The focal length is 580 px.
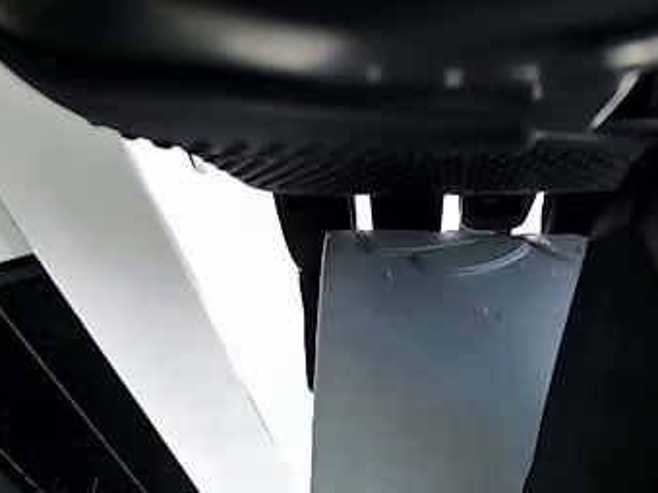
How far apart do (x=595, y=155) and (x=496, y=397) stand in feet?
0.141

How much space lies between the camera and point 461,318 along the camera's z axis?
92mm

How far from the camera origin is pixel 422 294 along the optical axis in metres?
0.095

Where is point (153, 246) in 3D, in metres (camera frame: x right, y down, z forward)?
(-0.055, 0.001, 0.200)

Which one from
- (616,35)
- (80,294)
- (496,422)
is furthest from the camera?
(80,294)

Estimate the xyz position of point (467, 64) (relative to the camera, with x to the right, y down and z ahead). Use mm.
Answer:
(12, -15, 51)

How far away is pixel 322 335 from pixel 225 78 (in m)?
0.049

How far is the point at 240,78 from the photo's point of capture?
2.22 inches

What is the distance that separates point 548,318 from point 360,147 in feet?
0.148

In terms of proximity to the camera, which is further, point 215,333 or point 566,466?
point 215,333

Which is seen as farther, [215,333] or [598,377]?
[215,333]

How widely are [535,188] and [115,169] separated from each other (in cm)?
14.1

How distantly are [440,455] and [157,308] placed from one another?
144 millimetres

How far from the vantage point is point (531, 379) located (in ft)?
0.284

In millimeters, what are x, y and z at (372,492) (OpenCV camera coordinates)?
(7, 41, 91)

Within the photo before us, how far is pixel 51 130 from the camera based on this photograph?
17.8 cm

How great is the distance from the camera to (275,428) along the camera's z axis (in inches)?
9.95

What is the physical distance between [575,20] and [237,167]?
43mm

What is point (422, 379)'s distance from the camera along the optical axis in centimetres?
9.1

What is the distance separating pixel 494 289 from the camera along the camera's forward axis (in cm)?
9.3

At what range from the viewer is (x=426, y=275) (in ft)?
0.317

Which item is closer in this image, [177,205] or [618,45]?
[618,45]

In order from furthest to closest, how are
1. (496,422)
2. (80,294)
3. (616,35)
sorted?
(80,294) > (496,422) > (616,35)
